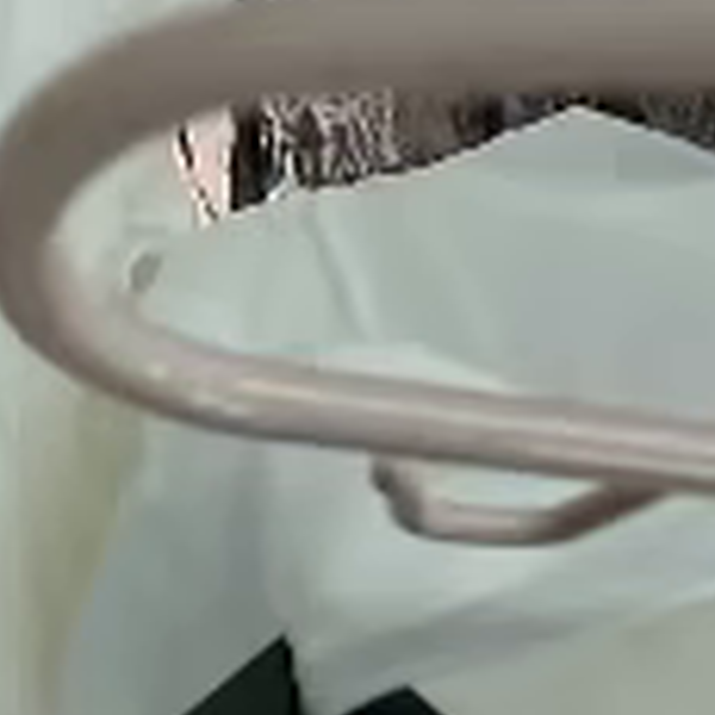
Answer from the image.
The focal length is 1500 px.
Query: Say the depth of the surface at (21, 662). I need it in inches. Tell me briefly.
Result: In this image, the depth of the surface at (21, 662) is roughly 12.3 inches.
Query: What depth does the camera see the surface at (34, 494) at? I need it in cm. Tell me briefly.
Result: The surface at (34, 494) lies at roughly 32.1 centimetres from the camera.
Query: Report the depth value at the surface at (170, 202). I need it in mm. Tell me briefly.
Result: The estimated depth of the surface at (170, 202) from the camera is 400 millimetres.
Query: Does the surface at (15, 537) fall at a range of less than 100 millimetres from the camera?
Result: no
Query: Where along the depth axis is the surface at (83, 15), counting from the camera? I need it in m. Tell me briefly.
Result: The surface at (83, 15) has a depth from the camera of 0.343 metres.
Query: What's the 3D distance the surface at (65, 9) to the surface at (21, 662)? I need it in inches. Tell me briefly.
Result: The surface at (21, 662) lies at a distance from the surface at (65, 9) of about 5.7 inches.
